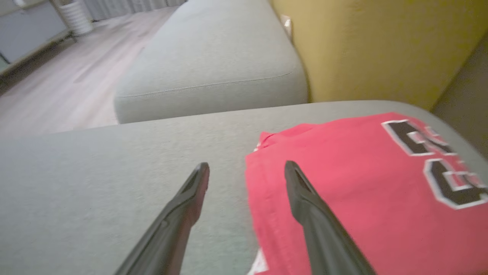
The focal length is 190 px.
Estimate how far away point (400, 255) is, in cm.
12.0
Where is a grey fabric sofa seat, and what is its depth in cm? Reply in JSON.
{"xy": [217, 64], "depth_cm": 50.1}
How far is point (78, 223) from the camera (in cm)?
20.5
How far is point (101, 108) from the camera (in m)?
1.124
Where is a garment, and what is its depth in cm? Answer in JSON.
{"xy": [402, 193], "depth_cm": 13.7}
